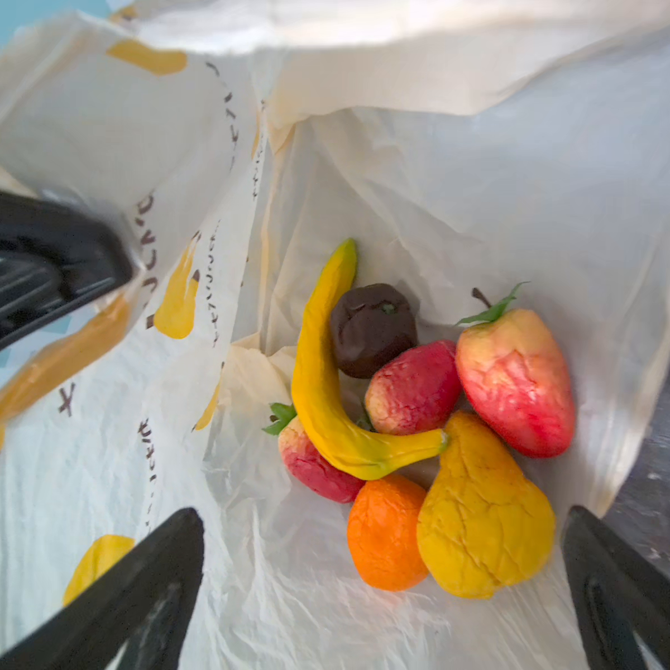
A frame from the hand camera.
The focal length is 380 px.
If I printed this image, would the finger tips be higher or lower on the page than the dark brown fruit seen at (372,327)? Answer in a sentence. In the image, the finger tips appear lower than the dark brown fruit seen at (372,327).
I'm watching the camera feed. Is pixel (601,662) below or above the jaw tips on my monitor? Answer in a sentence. In the camera image, pixel (601,662) is below the jaw tips.
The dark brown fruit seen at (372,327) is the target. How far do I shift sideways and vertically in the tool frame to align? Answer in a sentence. You'd move 0.9 cm left and 2.2 cm down.
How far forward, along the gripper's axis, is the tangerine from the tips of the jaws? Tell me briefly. Around 8.4 cm to go.
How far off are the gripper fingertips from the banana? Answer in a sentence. The fingertips are 15.6 cm from the banana.
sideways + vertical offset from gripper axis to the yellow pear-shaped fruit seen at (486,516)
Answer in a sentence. Shift 4.7 cm right and 6.6 cm down.
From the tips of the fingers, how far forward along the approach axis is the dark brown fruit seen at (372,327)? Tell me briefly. 15.4 cm or so.
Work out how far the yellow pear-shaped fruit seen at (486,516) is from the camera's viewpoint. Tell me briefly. Depth: 17.6 cm.
